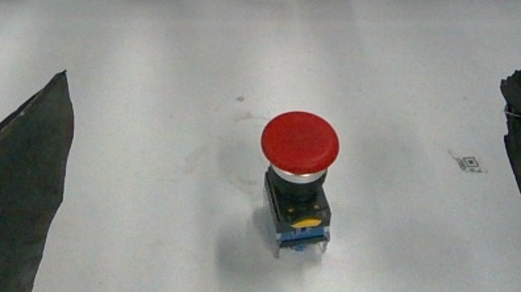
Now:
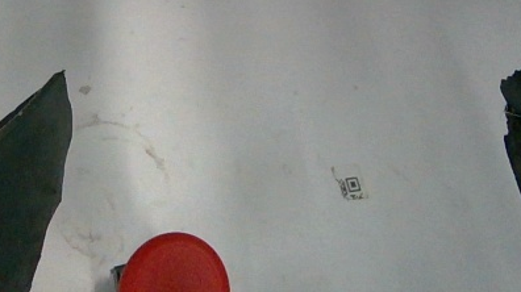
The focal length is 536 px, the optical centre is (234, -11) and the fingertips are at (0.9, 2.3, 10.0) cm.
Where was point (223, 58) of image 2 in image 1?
[344, 80]
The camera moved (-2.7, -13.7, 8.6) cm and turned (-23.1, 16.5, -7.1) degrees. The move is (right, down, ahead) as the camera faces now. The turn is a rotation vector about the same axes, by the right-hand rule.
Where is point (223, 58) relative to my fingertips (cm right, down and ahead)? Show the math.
Same point in image 1: (344, 80)
Lens distortion: small
Without the rotation = (344, 80) rotated by (23.1, -16.5, 7.1) degrees = (188, -137)
Disparity in y = -137 - 58 = -195 px
Pixels from centre = -137 - (-11) = -126 px
Depth = (focal length × move down - pixels from centre × move ahead) / disparity = (536 × (-13.7) - (-126) × 8.6) / (-195) = (-7343.2 - (-1083.6)) / (-195) = -6259.6 / (-195) = 32.1 cm
Right of the camera = (x - centre x) × depth / focal length = (223 - 234) × 32.1 / 536 = -0.7 cm
Down from the camera = (y - centre y) × depth / focal length = (58 - (-11)) × 32.1 / 536 = 4.1 cm
From the fingertips = (right, down, depth) - fingertips = (-0.7, 4.1, 32.1) - (0.9, 2.3, 10.0) = (-1.6, 1.8, 22.1) cm
Between the fingers? no
